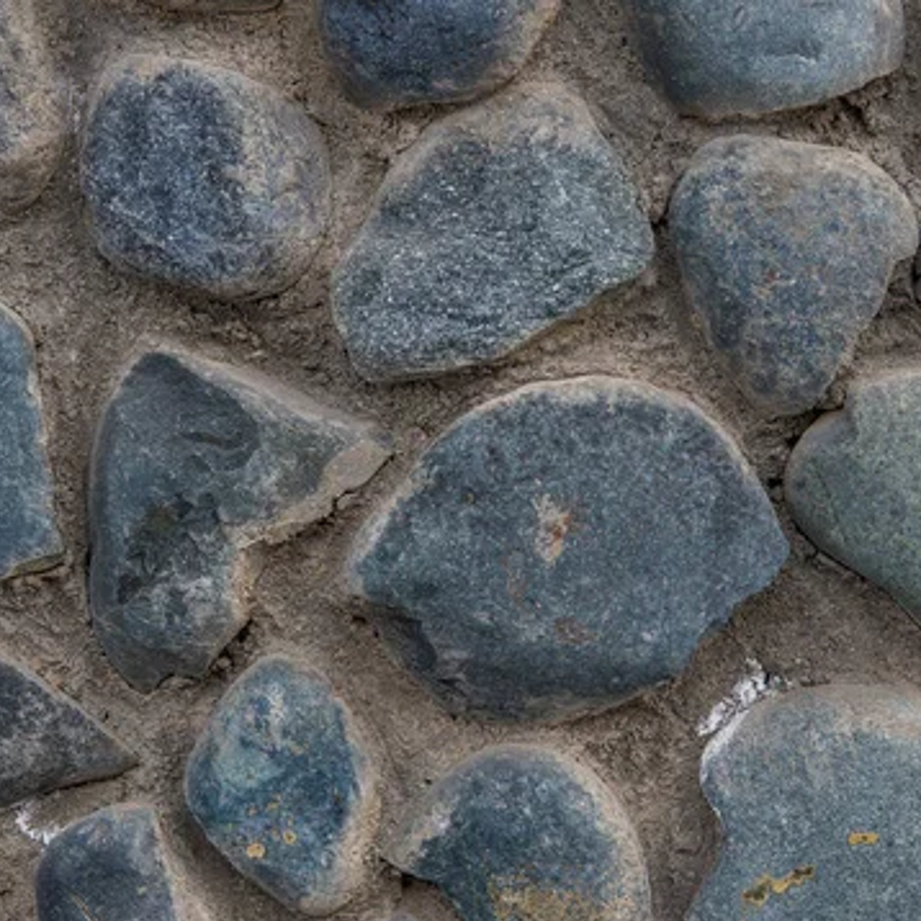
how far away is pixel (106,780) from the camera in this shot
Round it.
About 4 feet.
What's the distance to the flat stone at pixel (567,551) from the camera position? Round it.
About 4 feet.
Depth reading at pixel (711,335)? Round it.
About 4 feet.
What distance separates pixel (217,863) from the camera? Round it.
About 4 feet.
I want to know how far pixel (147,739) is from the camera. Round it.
About 4 feet.
